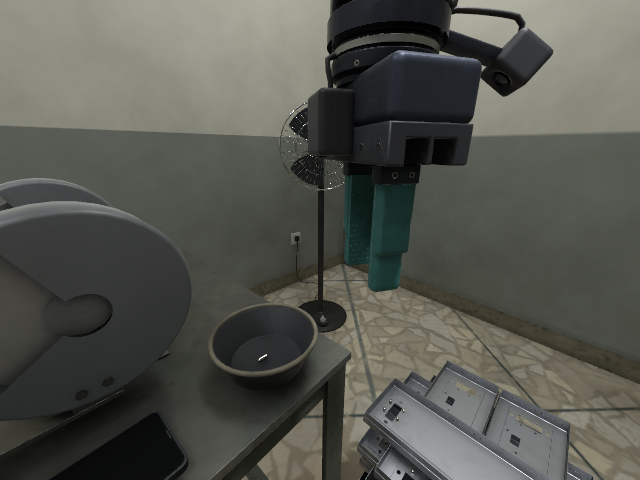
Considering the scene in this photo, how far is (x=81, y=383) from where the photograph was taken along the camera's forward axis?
0.242m

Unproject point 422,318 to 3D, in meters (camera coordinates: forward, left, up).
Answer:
(1.618, -0.630, -0.482)

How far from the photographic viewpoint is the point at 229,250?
1599 mm

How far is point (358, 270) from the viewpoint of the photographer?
2.254 m

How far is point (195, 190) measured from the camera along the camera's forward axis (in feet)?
4.533

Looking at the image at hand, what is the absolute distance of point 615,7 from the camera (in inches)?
39.39

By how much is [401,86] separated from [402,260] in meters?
1.917

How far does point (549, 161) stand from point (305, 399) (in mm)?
1532

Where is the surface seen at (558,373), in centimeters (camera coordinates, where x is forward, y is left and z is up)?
(122.4, -110.9, -62.1)

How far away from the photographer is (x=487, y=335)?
57.98 inches

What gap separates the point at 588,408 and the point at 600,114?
1198 mm

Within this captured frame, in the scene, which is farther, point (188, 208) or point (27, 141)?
point (188, 208)

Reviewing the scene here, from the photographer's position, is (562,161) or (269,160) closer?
(562,161)

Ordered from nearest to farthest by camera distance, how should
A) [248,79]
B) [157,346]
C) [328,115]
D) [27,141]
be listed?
1. [328,115]
2. [157,346]
3. [27,141]
4. [248,79]

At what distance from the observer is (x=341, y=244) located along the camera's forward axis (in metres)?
2.330

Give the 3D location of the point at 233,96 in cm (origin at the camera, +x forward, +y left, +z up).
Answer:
(139.9, 46.0, 76.2)

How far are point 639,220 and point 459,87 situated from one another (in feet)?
5.125

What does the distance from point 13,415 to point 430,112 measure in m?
0.371

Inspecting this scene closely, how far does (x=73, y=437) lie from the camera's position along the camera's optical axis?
0.849 ft

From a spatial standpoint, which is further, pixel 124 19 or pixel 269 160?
pixel 269 160

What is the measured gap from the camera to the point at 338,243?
2.298 m

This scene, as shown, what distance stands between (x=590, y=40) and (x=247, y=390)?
1.708 m

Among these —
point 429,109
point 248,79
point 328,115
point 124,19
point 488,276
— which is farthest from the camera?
point 488,276
